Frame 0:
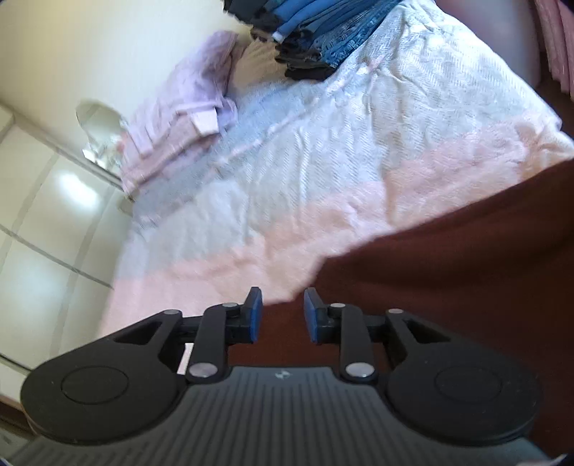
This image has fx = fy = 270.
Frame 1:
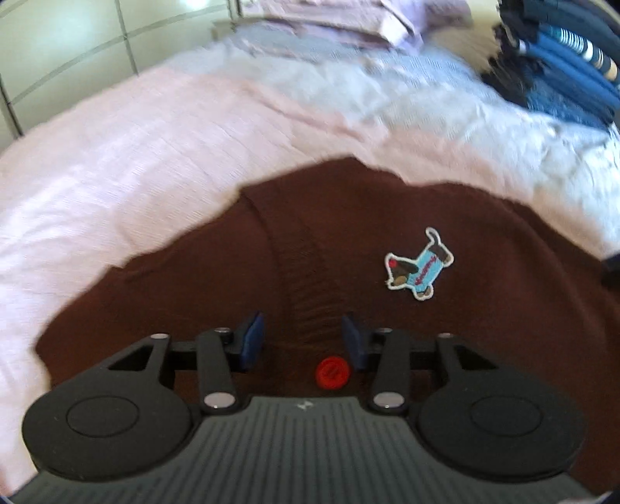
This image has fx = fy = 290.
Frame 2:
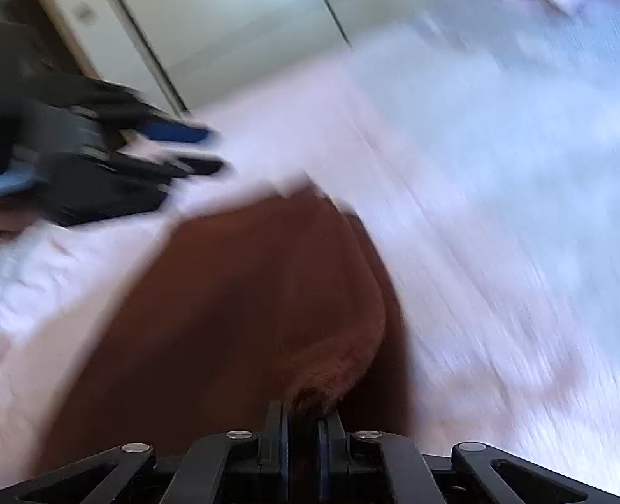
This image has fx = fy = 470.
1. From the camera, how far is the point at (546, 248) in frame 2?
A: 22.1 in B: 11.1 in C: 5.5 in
B
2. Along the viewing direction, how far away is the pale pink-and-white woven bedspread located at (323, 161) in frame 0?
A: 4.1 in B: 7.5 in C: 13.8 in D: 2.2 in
C
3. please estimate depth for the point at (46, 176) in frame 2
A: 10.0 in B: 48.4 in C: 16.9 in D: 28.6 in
A
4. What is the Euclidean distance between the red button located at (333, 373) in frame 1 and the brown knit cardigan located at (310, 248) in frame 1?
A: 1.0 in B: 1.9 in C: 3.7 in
C
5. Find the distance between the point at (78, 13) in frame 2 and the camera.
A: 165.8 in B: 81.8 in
B
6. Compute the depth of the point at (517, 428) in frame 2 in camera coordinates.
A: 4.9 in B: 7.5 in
B
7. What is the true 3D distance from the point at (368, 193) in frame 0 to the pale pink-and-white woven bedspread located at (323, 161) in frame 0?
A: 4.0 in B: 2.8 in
A
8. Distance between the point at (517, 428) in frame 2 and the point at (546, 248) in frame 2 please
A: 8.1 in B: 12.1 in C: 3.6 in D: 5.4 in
D
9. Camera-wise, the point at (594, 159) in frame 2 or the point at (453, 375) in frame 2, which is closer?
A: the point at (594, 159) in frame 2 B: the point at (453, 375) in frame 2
B
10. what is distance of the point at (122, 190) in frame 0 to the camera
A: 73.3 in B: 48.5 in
A
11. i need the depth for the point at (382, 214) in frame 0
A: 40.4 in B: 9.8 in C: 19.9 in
B
